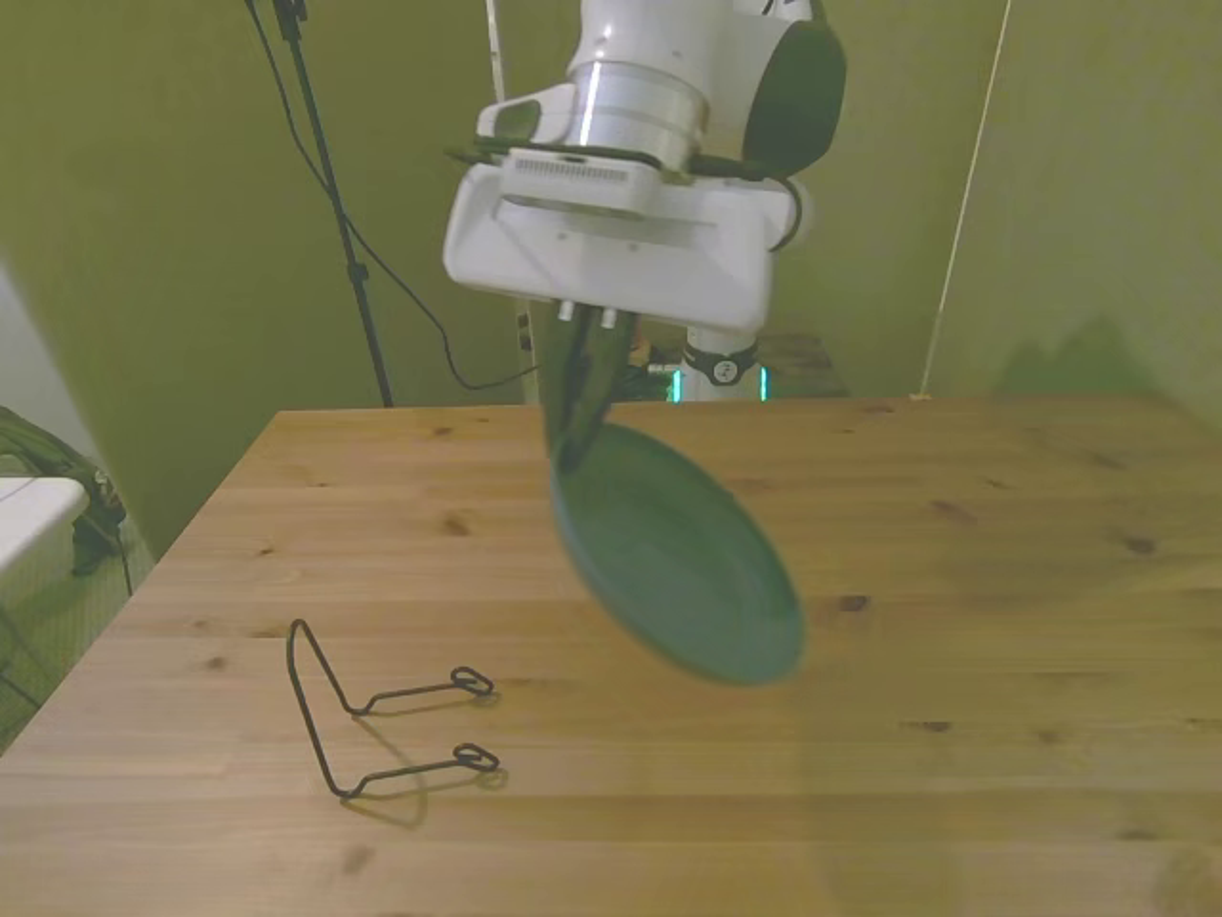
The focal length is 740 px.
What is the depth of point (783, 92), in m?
0.467
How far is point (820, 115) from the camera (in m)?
0.477
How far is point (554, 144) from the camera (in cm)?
41.7
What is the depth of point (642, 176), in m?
0.410
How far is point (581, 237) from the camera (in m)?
0.424
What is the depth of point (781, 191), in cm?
40.5
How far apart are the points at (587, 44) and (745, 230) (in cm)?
13.5
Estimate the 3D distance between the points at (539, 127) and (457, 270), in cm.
9.7
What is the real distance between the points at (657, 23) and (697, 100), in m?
0.043
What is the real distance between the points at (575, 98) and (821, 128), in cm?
17.8
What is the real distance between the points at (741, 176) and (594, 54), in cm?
10.3
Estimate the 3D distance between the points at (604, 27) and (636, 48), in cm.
2.6
